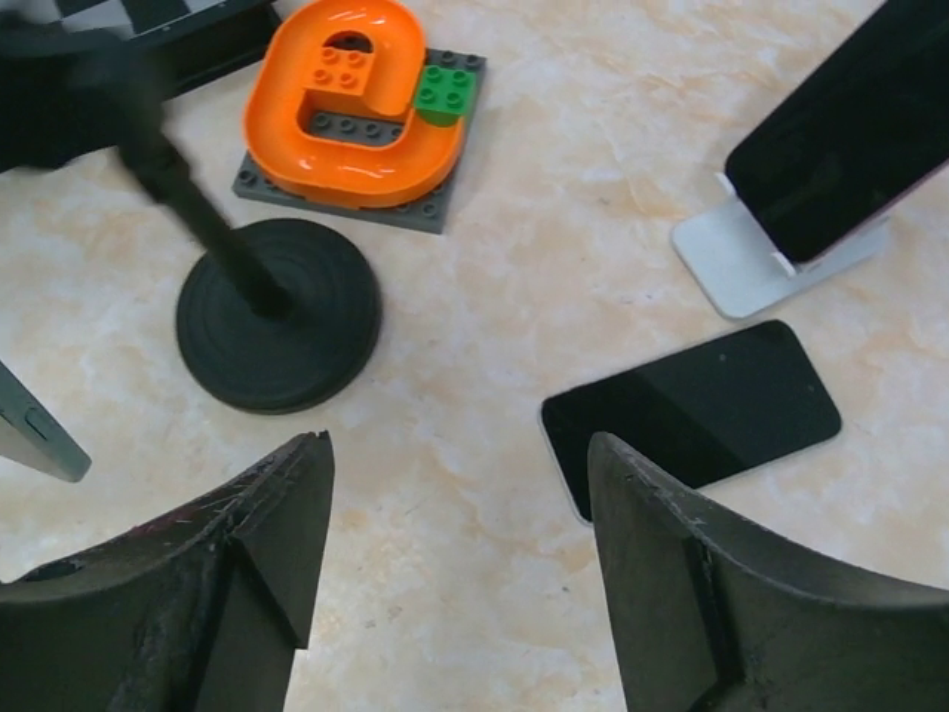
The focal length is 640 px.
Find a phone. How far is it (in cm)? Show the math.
Position in the image: (724, 407)
Edge pixels: (559, 465), (817, 374)
Size in pixels = sqrt((817 - 559)^2 + (465 - 374)^2) = 274 px
Real size: about 14.6 cm
Distance from the camera = focal length * real size / size in pixels = 640 * 14.6 / 274 = 34.1 cm
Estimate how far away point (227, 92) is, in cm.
41.4
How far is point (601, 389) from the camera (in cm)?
33.8
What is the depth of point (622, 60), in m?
0.420
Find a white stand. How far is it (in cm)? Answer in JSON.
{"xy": [742, 267], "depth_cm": 35.9}
